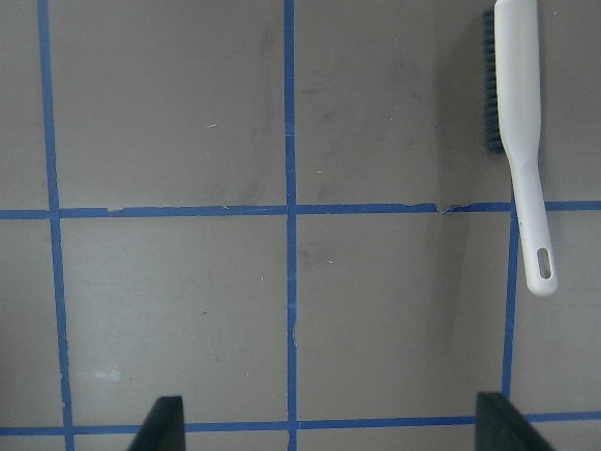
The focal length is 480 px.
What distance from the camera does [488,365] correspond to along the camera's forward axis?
53.0 centimetres

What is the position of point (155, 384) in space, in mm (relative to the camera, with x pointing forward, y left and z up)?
(515, 157, -172)

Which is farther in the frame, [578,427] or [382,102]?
[578,427]

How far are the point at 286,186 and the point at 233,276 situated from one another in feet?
0.361

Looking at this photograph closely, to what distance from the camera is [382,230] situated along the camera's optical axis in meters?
0.508

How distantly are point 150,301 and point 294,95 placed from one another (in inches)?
10.30

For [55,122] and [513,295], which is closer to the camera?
[55,122]

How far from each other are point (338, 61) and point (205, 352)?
0.334 m

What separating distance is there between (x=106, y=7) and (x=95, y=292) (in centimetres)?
28.7

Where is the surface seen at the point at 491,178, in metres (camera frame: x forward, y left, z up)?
(0.507, -0.200, 0.049)

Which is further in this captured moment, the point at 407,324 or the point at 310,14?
the point at 407,324

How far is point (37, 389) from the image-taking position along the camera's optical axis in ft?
1.669

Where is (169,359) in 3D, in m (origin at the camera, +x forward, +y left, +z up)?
(0.512, 0.141, -0.144)

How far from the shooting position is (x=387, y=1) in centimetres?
48.2

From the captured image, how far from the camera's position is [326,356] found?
52.0cm

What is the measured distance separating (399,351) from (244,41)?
1.188ft

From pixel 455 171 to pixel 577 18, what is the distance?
0.195 meters

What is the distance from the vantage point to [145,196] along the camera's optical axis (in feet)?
1.615

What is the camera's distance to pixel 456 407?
0.534 metres

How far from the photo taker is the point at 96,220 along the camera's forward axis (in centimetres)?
49.3

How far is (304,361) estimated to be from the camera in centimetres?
52.0
